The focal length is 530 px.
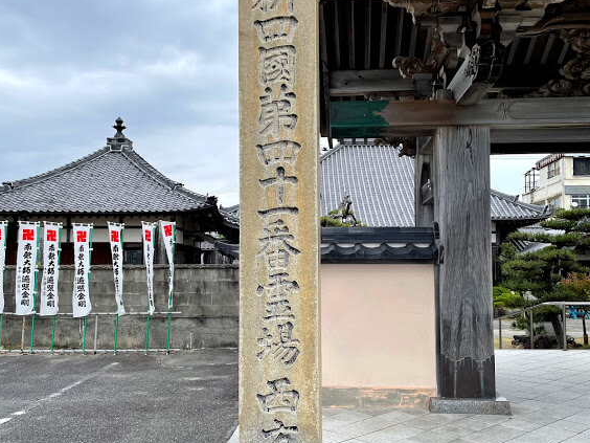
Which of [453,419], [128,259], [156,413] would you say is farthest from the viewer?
[128,259]

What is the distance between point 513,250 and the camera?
1623 cm

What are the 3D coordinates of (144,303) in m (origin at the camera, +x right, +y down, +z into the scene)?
(-3.76, 2.06, 13.48)

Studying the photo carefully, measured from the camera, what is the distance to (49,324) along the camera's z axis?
1328cm

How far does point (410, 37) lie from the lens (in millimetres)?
6658

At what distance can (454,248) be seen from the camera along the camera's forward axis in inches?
232

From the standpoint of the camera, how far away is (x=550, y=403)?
603 centimetres

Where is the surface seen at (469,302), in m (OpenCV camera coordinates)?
(1.96, 0.90, 5.81)

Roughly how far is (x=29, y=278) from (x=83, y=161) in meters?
7.46

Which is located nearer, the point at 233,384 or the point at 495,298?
the point at 233,384

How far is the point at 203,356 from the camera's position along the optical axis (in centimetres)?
1199

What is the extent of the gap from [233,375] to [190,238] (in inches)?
326

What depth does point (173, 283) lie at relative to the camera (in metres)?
13.3

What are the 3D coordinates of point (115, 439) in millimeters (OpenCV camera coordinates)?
(-1861, 2267, 5541)

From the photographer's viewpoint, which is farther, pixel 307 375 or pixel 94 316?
pixel 94 316

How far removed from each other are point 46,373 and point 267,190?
881cm

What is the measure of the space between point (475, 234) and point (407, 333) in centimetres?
140

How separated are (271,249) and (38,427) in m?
4.68

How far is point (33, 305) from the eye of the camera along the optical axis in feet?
43.1

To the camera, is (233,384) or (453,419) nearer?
(453,419)

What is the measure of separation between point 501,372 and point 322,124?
492 centimetres

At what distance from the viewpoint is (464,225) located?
5.91m

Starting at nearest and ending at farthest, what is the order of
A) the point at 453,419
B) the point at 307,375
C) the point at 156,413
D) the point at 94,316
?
the point at 307,375
the point at 453,419
the point at 156,413
the point at 94,316
